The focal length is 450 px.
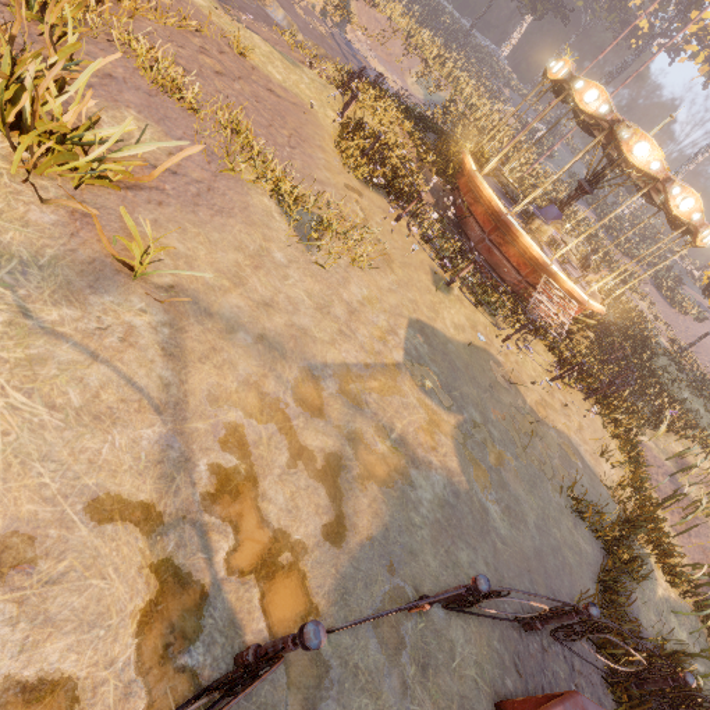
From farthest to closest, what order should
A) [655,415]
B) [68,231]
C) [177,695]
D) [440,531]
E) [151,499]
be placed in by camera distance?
[655,415] > [440,531] > [68,231] > [151,499] > [177,695]

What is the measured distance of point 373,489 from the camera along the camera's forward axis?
207 inches

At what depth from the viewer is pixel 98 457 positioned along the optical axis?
334 centimetres

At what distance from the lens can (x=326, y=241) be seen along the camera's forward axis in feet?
25.6

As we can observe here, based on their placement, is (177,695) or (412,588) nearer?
(177,695)

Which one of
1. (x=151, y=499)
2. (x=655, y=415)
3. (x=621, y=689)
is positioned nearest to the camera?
(x=151, y=499)

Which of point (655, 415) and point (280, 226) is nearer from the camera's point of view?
point (280, 226)

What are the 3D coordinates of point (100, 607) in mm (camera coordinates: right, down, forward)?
(-1688, 1674, 2911)

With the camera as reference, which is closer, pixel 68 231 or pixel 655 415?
pixel 68 231

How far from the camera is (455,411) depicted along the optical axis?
7.60 meters

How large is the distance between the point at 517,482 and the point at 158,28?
34.3 feet

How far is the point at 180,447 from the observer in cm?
392

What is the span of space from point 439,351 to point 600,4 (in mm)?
71387

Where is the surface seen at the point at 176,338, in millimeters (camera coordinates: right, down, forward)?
(-1809, -163, 4435)

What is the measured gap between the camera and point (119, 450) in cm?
347

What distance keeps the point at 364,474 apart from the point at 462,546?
5.58 ft

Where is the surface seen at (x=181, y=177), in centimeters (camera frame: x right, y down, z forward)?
(-237, -242, 598)

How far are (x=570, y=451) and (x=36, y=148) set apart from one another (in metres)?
10.7

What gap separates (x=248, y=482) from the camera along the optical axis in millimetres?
4204

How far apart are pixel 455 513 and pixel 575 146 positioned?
212 ft

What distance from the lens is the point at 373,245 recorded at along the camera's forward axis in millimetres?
9237

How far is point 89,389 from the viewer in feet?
11.6

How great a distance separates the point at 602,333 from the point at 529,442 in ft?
42.1
